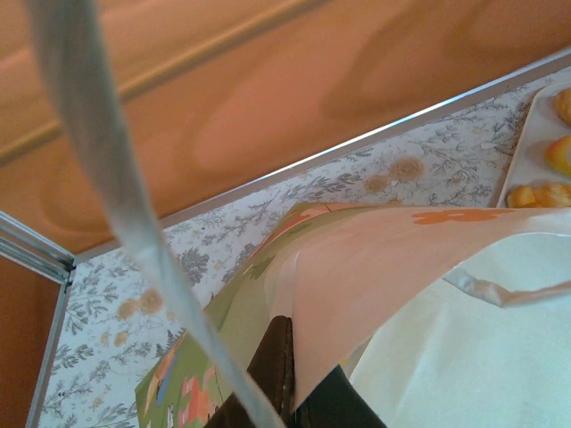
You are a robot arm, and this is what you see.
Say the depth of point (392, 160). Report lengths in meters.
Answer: ~0.437 meters
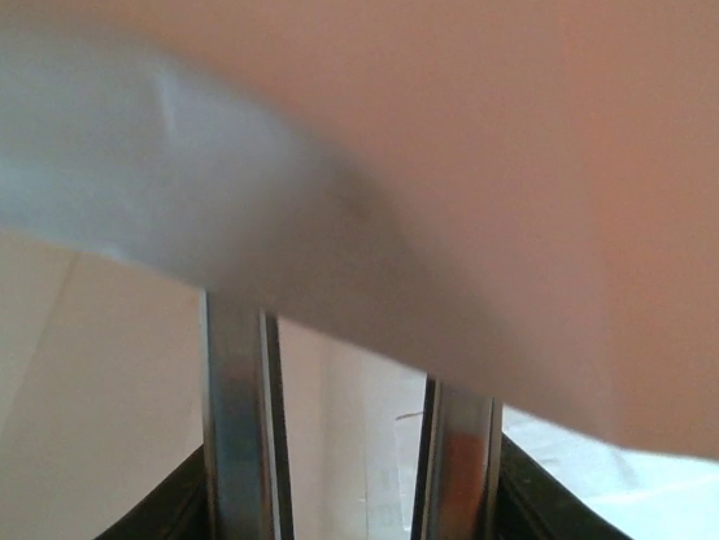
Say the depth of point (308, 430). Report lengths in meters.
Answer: ~0.203 meters
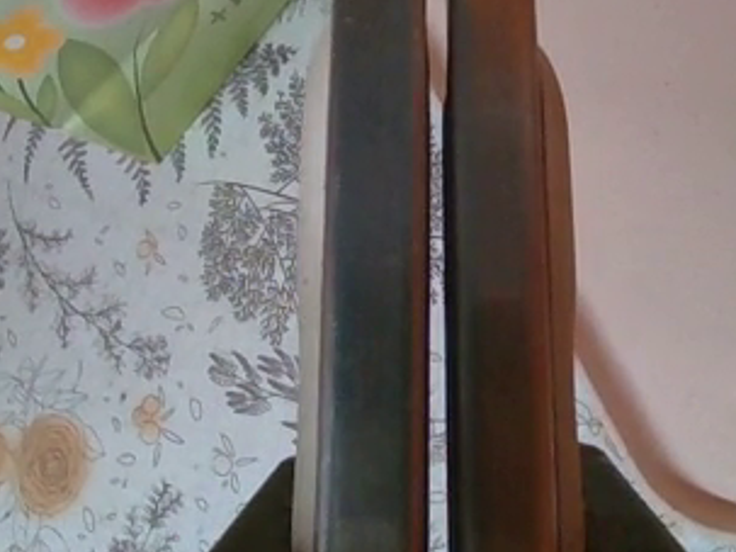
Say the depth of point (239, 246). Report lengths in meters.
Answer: ~0.366 meters
